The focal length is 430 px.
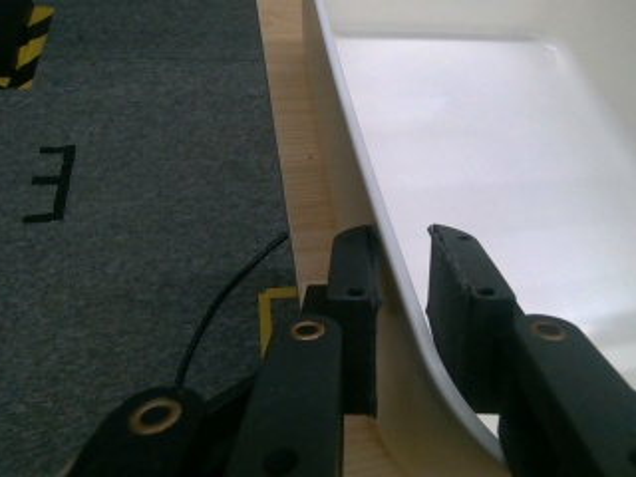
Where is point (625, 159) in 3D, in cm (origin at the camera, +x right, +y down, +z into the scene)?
(17.5, -4.5, 22.9)

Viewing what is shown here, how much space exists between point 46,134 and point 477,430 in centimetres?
115.2

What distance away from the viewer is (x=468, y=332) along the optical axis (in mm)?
75

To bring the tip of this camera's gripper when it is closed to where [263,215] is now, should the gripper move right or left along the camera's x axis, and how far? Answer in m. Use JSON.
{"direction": "left", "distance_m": 0.133}

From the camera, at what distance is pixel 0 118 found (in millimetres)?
1020

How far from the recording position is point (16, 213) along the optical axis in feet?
2.948

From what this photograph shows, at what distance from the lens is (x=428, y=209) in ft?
0.700

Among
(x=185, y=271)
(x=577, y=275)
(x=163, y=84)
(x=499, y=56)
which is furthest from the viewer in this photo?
(x=163, y=84)

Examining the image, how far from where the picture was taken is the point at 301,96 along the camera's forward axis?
246 millimetres

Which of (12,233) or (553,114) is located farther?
(12,233)

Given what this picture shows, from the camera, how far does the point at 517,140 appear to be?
0.784ft

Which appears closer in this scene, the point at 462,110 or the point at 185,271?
the point at 462,110

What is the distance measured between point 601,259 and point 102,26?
1364 mm

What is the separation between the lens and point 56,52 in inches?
44.99

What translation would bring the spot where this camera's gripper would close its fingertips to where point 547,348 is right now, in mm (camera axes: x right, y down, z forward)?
(15, 10, -49)

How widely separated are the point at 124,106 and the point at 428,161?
3.339ft

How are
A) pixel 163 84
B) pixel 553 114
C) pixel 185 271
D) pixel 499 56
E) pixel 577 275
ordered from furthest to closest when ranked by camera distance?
1. pixel 163 84
2. pixel 185 271
3. pixel 499 56
4. pixel 553 114
5. pixel 577 275

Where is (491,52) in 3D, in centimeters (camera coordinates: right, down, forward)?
(11.5, -12.3, 27.4)

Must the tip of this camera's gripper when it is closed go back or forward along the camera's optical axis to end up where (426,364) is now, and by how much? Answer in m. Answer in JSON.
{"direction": "back", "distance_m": 0.034}

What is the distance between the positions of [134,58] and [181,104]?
207mm

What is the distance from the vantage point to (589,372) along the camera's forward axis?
57 mm

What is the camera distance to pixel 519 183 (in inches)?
8.79

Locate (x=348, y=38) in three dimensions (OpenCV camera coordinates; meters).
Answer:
(0.020, -0.126, 0.271)

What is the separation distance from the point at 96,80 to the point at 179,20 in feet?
1.008

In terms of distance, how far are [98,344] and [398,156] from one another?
0.727 metres

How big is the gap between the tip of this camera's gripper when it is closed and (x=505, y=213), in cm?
12.8

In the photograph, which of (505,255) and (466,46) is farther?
(466,46)
